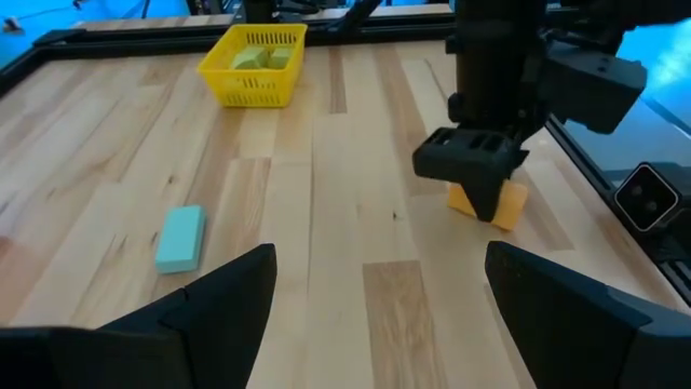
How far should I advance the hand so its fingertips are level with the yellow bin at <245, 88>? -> 35.6 cm
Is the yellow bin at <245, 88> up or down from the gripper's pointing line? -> up
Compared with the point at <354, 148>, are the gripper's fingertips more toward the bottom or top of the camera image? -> bottom
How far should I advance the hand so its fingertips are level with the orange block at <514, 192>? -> 18.3 cm
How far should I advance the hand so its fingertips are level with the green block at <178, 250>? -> 15.0 cm
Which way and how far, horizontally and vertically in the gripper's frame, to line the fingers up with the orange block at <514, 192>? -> right: 12.9 cm and down: 4.1 cm
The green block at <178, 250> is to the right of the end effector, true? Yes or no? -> no
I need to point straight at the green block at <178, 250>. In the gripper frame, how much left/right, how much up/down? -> left: 14.6 cm and down: 7.8 cm
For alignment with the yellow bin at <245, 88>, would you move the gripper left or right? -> left
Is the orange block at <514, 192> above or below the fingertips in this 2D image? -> above
